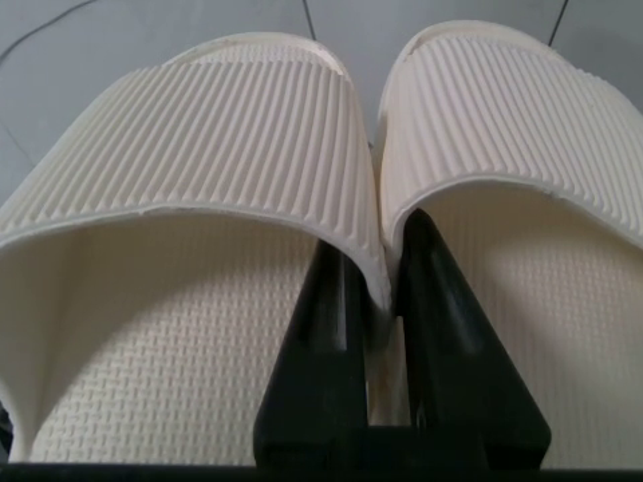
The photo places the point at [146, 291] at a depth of 12.0 centimeters.
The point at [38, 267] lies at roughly 11.0 centimeters from the camera.
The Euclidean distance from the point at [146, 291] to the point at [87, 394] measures 2.9 centimeters.
